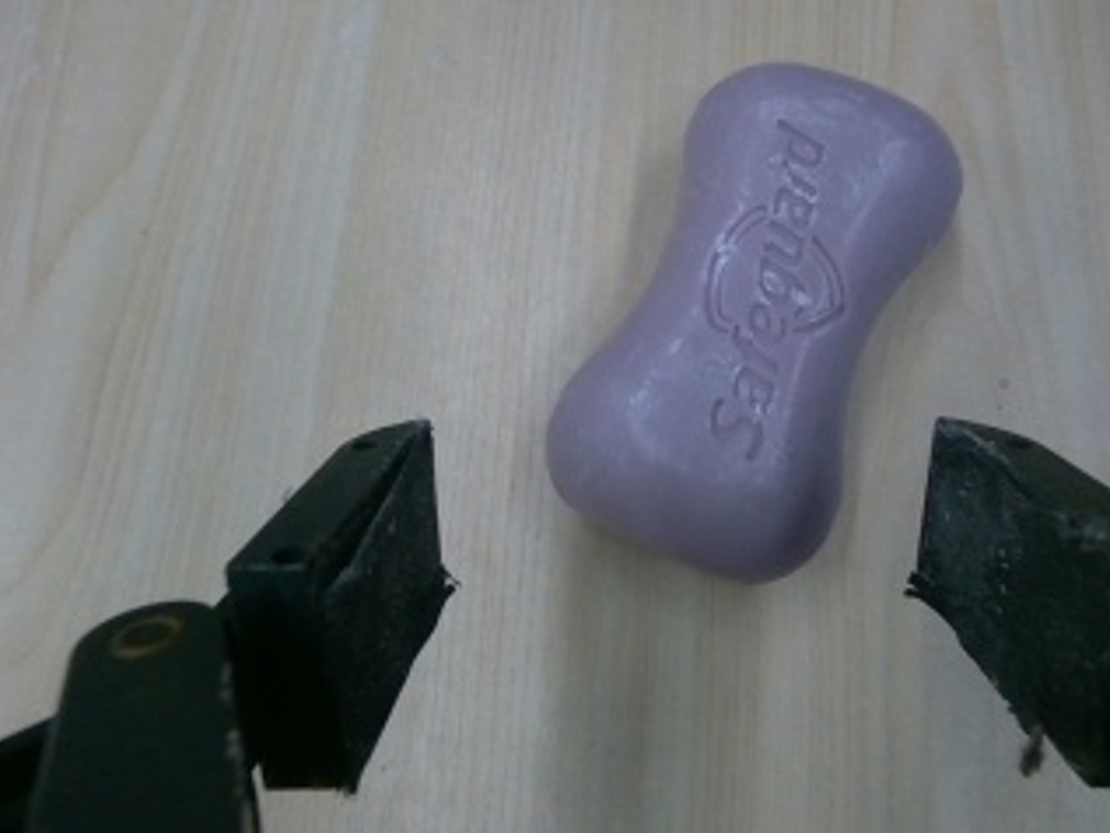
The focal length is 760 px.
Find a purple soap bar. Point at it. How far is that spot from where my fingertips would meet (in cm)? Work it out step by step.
Where the fingertips would meet: pixel (684, 463), depth ≈ 11.4 cm
Purple soap bar: pixel (695, 428), depth ≈ 12.1 cm
Forward = object depth - fingertip depth = 12.1 - 11.4 = 0.7 cm
Right of the fingertips ≈ 0.2 cm
Down from the fingertips ≈ -0.5 cm
Straight-line distance = sqrt(forward^2 + right^2 + down^2) = sqrt(0.7^2 + 0.2^2 + (-0.5)^2) = 0.9 cm
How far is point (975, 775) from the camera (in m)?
0.137
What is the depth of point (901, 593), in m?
0.145
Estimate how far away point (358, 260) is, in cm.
16.7
